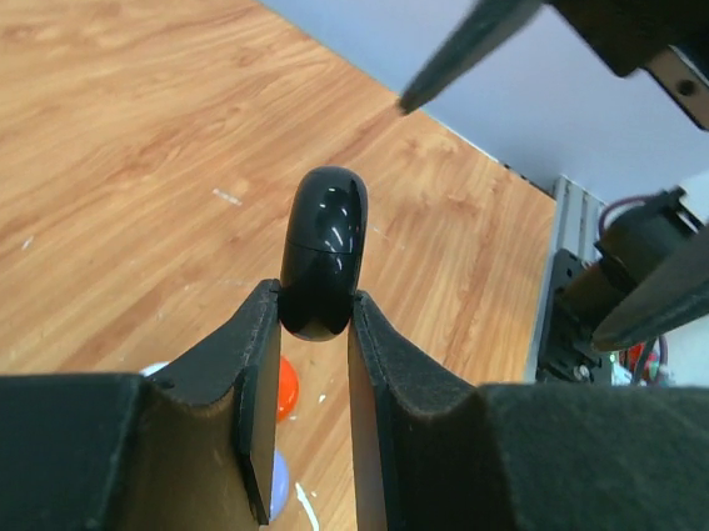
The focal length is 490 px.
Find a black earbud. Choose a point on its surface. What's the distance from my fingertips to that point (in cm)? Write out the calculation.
Where the fingertips would meet: pixel (314, 296), depth ≈ 14.9 cm
Black earbud: pixel (324, 246), depth ≈ 11.6 cm
Ahead = object depth - fingertip depth = 11.6 - 14.9 = -3.3 cm
Right of the fingertips ≈ 0.3 cm
Down from the fingertips ≈ -1.6 cm
Total distance = √(ahead² + right² + down²) = √((-3.3)² + 0.3² + (-1.6)²) = 3.7 cm
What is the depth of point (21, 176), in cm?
34.7
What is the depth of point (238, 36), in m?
0.622
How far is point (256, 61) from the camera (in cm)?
59.8
